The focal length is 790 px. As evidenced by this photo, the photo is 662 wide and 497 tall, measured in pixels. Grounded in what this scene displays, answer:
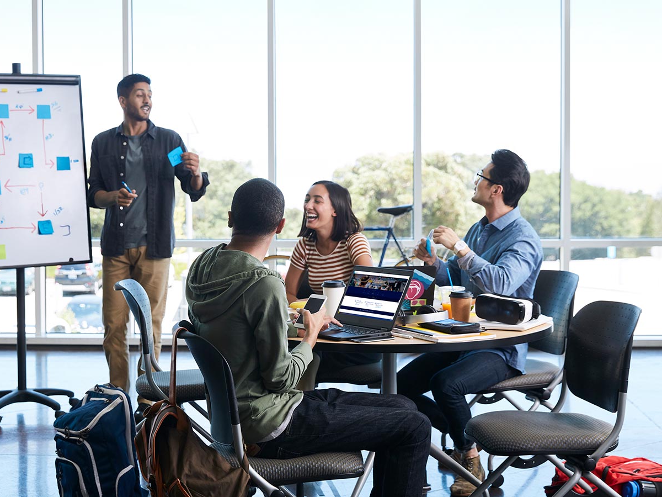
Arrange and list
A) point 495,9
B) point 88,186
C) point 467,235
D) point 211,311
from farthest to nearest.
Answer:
point 495,9
point 88,186
point 467,235
point 211,311

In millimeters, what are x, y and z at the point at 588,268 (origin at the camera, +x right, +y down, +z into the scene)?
(2016, 153, 6254)

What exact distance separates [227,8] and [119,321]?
2852 millimetres

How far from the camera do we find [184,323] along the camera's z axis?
2195 millimetres

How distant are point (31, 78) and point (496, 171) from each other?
8.92 ft

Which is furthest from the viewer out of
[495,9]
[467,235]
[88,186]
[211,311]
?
[495,9]

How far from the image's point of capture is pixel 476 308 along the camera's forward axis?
296 cm

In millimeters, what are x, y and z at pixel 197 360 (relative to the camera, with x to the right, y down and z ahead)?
(-367, 309, 2147)

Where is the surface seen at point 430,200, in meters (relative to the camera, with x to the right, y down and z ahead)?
(0.77, -0.38, 6.20)

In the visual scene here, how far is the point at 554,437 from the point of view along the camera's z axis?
2466mm

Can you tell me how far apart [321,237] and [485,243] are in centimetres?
75

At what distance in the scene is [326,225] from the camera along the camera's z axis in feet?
12.0

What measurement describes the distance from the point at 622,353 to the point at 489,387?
714mm

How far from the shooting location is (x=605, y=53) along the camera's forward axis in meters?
6.11

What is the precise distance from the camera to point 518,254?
3.32 metres

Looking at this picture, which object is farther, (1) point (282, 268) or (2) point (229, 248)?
(1) point (282, 268)

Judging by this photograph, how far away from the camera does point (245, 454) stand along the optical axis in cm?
222

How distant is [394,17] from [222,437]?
4576 millimetres

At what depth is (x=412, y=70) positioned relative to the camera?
6.14m

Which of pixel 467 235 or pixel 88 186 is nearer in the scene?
pixel 467 235

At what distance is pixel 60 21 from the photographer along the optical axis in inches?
238

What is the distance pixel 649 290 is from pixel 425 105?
225 cm
